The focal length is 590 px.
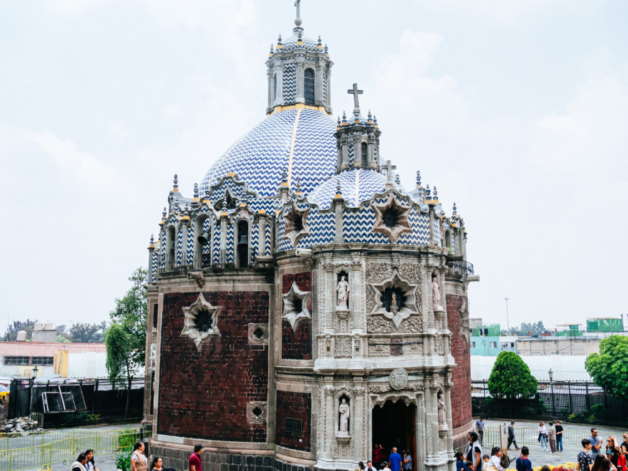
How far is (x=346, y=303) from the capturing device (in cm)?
2038

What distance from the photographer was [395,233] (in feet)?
70.1

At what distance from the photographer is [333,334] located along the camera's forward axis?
20190mm

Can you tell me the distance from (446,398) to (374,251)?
20.2 feet

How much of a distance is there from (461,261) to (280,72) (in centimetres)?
1323

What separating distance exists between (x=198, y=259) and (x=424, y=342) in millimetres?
9541

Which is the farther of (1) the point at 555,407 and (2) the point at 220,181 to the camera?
(1) the point at 555,407

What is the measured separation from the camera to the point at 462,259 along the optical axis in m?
26.4

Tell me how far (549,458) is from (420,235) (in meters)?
11.7

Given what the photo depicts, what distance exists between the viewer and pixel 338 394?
20.0m

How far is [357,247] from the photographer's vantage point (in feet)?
67.2

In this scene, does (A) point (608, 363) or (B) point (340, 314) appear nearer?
(B) point (340, 314)

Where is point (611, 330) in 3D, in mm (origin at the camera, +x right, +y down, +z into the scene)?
(36527, 11714, 72690)

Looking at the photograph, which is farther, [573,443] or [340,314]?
[573,443]

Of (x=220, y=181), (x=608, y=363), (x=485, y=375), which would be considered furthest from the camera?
(x=485, y=375)

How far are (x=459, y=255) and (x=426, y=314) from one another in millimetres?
5628

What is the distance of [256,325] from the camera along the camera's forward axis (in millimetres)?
22795

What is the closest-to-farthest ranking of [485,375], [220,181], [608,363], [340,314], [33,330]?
[340,314]
[220,181]
[608,363]
[485,375]
[33,330]

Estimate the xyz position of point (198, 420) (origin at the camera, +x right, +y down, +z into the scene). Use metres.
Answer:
(-4.44, 7.10, 22.75)

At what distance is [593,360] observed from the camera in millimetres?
35281

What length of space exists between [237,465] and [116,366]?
19117mm

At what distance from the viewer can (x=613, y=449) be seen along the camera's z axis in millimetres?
15570

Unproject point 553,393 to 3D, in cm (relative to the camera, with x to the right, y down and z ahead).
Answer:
(1489, 985, 3681)
